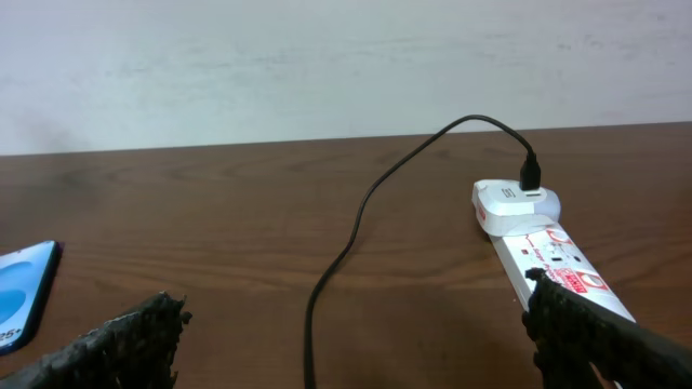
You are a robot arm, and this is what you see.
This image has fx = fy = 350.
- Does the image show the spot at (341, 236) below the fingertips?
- no
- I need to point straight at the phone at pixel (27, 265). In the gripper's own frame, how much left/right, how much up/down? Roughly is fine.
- left: 13 in / down: 6 in
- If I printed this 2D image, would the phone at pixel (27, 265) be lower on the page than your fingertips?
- no
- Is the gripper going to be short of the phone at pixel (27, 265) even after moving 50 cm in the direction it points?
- no
